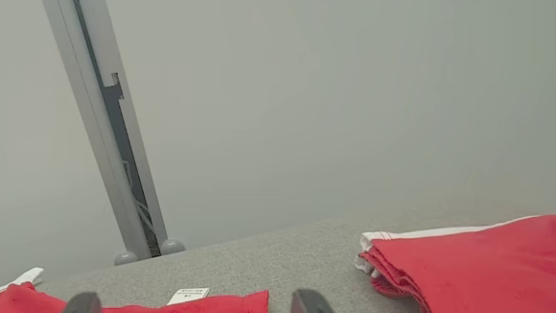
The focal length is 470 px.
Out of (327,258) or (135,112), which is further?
(135,112)

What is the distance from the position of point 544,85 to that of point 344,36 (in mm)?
301

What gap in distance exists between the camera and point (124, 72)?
0.63m

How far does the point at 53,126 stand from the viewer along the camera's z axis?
622mm

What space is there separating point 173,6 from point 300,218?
1.170ft

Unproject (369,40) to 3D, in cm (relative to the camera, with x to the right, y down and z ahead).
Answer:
(11.6, -14.9, 68.6)

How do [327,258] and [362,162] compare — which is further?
[362,162]

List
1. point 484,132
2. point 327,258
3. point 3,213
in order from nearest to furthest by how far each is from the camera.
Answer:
point 327,258, point 3,213, point 484,132

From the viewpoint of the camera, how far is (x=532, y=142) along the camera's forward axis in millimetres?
782

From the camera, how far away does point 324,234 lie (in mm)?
429

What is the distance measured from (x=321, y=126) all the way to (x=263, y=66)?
121 mm

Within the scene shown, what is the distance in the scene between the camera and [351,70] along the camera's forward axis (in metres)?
0.69

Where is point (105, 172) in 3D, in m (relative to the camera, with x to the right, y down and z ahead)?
(-0.247, 0.021, 0.660)

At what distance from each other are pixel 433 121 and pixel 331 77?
0.550 feet

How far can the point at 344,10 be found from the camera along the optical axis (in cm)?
66.7

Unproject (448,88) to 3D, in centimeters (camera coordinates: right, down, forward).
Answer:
(23.1, -9.0, 73.0)

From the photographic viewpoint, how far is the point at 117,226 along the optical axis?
2.248ft

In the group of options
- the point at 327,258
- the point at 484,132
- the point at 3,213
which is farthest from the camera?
the point at 484,132

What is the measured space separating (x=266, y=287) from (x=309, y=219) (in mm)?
411

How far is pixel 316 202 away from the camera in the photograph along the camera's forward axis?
2.455 ft

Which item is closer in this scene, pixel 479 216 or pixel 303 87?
pixel 479 216

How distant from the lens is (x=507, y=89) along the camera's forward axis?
0.75 metres

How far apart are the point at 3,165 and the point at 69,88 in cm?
14.6
